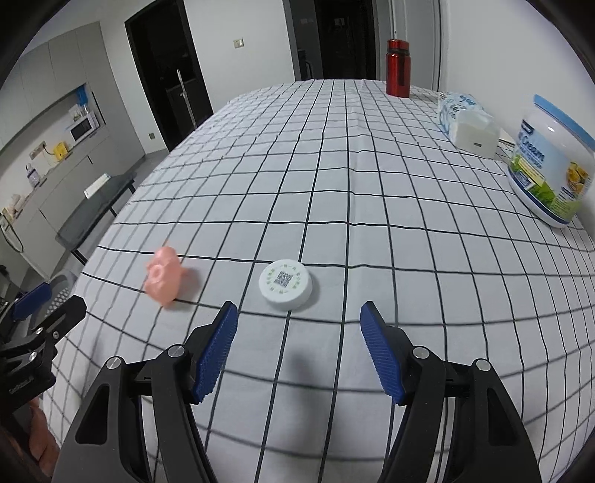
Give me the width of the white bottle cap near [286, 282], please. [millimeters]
~39 mm
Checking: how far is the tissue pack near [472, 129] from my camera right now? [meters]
~0.251 m
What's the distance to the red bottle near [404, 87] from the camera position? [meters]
~0.472 m
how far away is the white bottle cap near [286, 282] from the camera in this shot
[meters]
~0.163 m
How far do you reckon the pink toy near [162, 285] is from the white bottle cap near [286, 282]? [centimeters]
~10.0 cm
